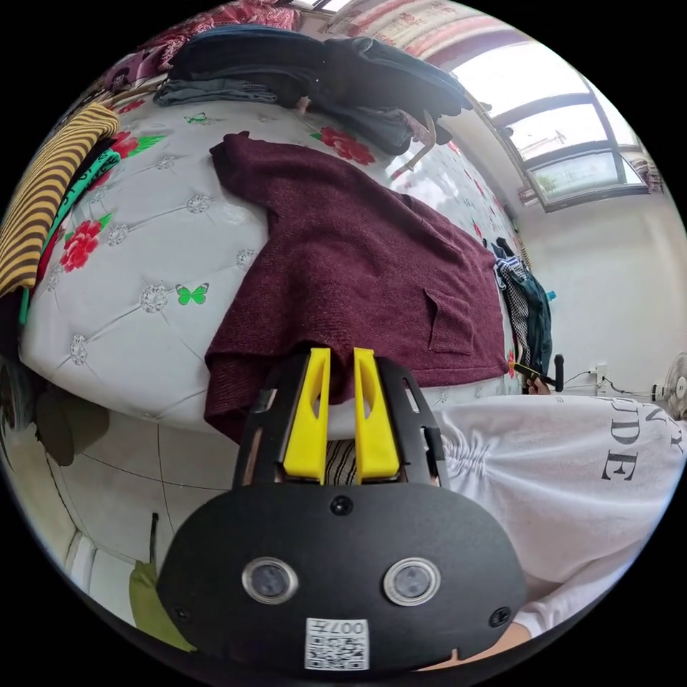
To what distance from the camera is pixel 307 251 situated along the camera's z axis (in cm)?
23.5

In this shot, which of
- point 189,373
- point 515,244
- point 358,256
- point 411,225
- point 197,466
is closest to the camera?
point 189,373

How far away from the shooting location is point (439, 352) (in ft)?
1.239

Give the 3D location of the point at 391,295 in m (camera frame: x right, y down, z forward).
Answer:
(0.071, -0.087, 0.320)

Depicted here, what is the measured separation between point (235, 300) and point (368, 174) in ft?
1.332

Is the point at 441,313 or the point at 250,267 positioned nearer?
the point at 250,267

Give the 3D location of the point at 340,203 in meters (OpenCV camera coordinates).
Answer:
(-0.011, -0.230, 0.272)

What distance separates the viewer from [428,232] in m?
0.368

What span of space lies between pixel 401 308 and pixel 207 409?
313 millimetres

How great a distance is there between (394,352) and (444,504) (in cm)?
27.0

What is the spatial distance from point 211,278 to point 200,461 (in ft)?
3.238

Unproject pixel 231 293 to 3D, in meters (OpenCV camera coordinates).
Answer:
(-0.135, -0.064, 0.207)

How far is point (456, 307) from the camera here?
1.354 ft

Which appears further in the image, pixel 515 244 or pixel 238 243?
pixel 515 244

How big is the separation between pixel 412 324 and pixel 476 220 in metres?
0.792

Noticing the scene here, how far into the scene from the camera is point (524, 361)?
0.802 meters

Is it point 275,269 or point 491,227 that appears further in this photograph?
point 491,227

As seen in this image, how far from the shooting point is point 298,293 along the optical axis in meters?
0.219

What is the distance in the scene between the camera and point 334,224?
25.8 centimetres

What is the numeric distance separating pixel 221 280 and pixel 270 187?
0.486 ft

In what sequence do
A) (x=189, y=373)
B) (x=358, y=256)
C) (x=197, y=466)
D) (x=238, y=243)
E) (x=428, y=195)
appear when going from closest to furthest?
(x=189, y=373), (x=238, y=243), (x=358, y=256), (x=428, y=195), (x=197, y=466)

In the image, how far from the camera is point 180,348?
0.170m

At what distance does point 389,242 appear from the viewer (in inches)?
12.92
